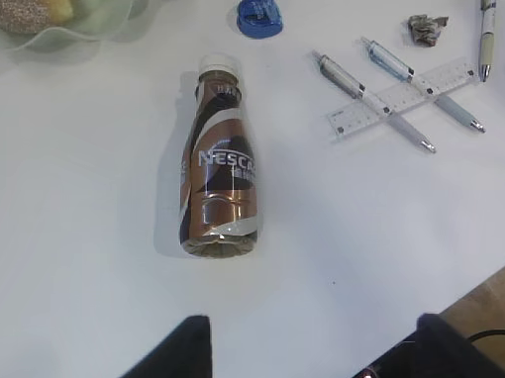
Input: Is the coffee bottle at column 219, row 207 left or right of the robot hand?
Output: From what I can see, left.
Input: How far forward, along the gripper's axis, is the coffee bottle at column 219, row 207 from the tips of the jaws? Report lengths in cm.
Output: 22.6 cm from the fingertips.
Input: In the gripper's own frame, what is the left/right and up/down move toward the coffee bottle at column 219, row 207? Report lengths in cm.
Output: The gripper should go 6.5 cm to the left and 4.2 cm down.
